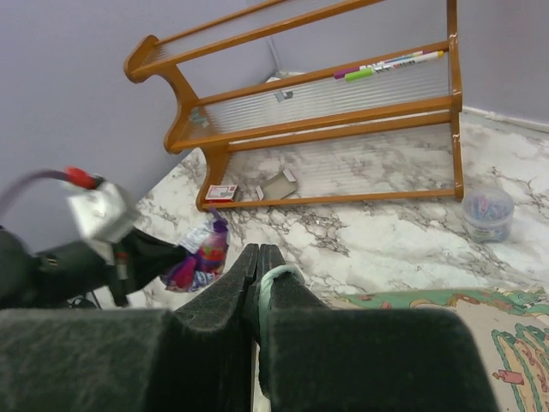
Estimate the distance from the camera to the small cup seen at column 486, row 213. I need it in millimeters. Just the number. 430
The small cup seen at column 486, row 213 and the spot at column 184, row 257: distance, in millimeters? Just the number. 392
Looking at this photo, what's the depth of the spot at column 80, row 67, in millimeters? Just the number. 692
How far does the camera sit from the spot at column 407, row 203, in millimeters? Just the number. 542
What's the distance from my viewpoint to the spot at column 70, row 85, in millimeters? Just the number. 695
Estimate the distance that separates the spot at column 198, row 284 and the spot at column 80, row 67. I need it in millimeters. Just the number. 555
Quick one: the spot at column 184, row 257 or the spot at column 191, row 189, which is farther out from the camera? spot at column 191, row 189
